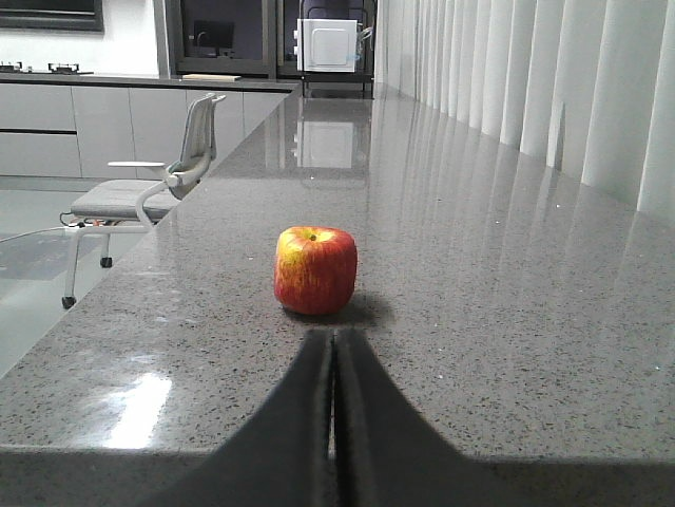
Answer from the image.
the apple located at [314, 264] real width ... 6 cm
